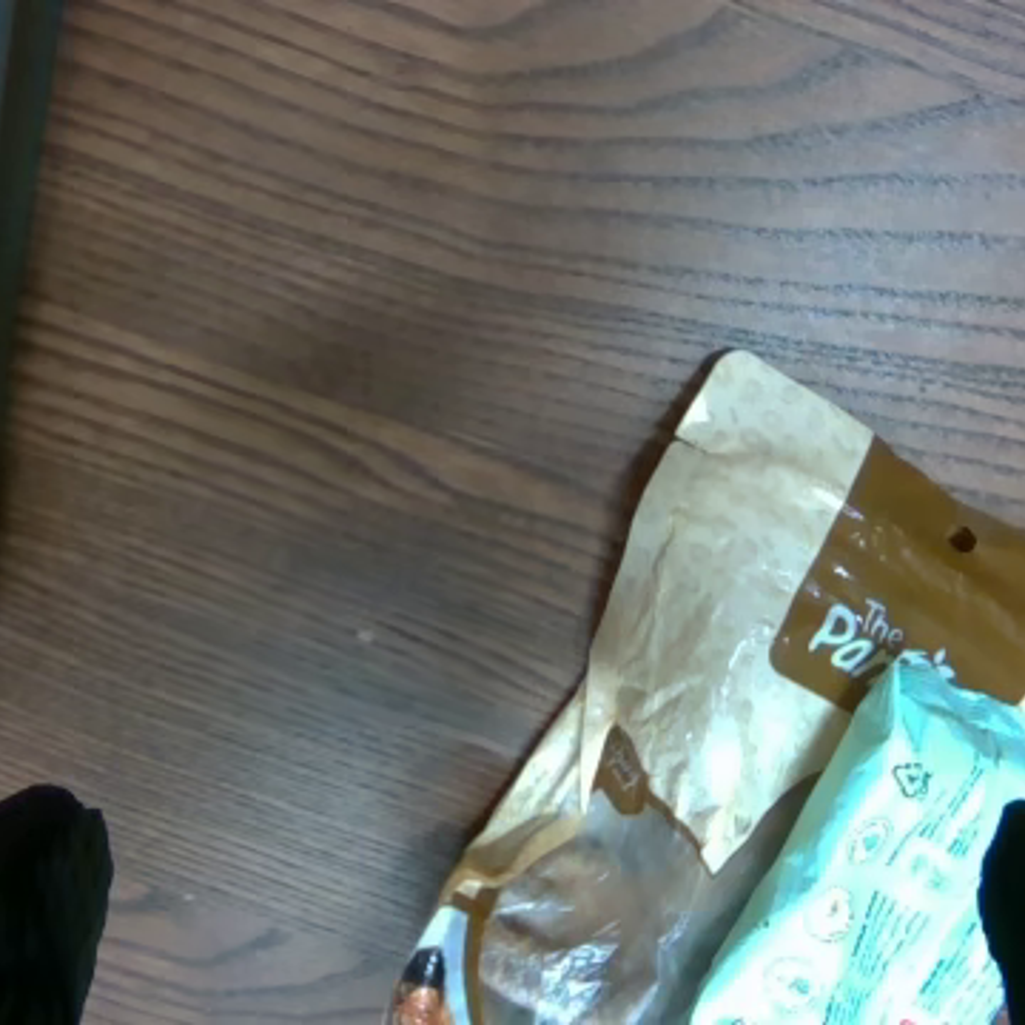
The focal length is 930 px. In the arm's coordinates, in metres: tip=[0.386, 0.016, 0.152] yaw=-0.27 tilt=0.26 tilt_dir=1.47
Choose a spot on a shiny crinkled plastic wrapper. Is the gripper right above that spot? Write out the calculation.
Shiny crinkled plastic wrapper: at (810, 568)
Spot straight below the gripper: (555, 527)
Offset right in the picture ≈ 0.061 m
Offset up in the picture ≈ -0.003 m
Picture right, in the arm's axes = (cos(yaw), sin(yaw)) = (cos(-0.27), sin(-0.27)) = (0.964, -0.267)
Picture up, in the arm's axes = (-sin(yaw), cos(yaw)) = (0.267, 0.964)
Move = offset right × picture right + offset up × picture up = 0.061 × (0.964, -0.267) + (-0.003) × (0.267, 0.964) = (0.058, -0.019) m
Goal = tip + move = (0.386, 0.016) + (0.058, -0.019) = (0.444, -0.003) m
Distance to move = √(0.058² + (-0.019)²) = 0.061 m
Lined up (within 0.02 m)? 0.061 ≥ 0.02, so no
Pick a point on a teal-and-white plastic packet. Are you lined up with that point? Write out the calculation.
Teal-and-white plastic packet: at (855, 941)
Spot straight below the gripper: (555, 527)
Offset right in the picture ≈ 0.073 m
Offset up in the picture ≈ -0.087 m
Picture right, in the arm's axes = (cos(yaw), sin(yaw)) = (cos(-0.27), sin(-0.27)) = (0.964, -0.267)
Picture up, in the arm's axes = (-sin(yaw), cos(yaw)) = (0.267, 0.964)
Move = offset right × picture right + offset up × picture up = 0.073 × (0.964, -0.267) + (-0.087) × (0.267, 0.964) = (0.047, -0.103) m
Goal = tip + move = (0.386, 0.016) + (0.047, -0.103) = (0.433, -0.087) m
Distance to move = √(0.047² + (-0.103)²) = 0.113 m
Lined up (within 0.02 m)? 0.113 ≥ 0.02, so no
